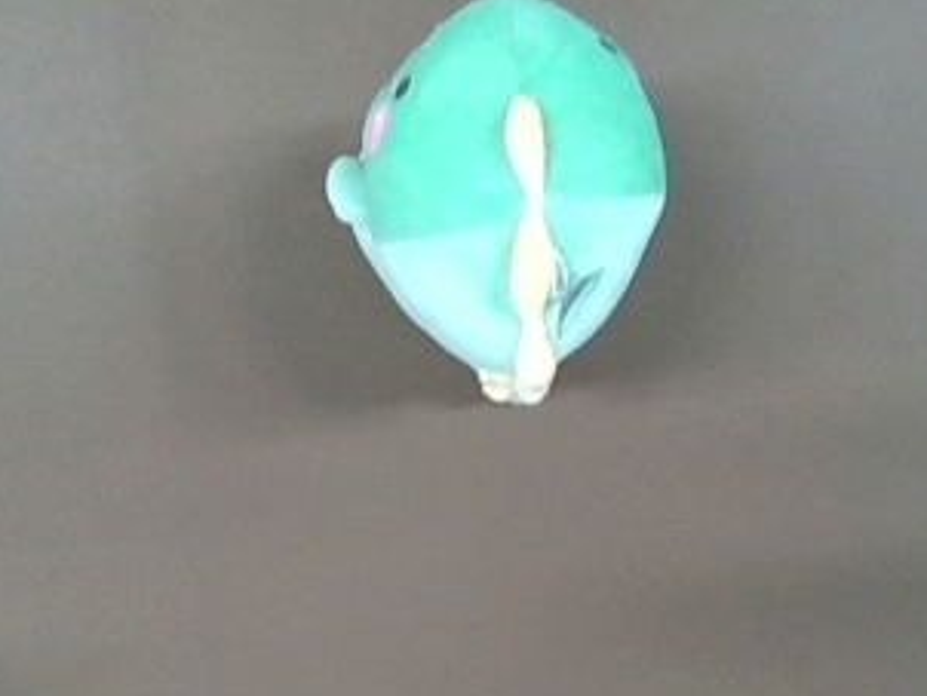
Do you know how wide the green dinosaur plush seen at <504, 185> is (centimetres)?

Approximately 11.1 centimeters.

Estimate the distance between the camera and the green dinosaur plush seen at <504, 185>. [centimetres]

37.4 centimeters.

